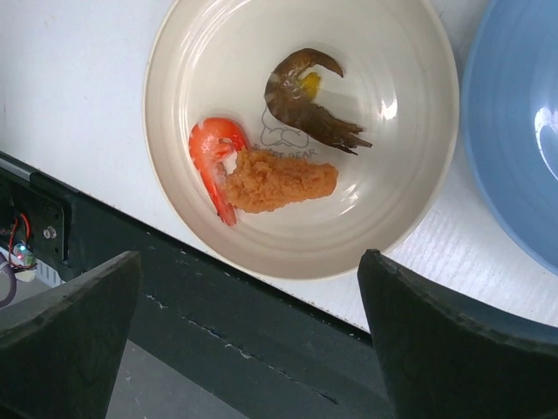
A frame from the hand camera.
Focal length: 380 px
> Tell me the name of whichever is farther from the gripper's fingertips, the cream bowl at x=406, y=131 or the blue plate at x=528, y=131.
the blue plate
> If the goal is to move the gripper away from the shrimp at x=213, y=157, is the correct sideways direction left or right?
right
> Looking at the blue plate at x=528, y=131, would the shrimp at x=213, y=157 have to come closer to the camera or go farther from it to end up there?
closer
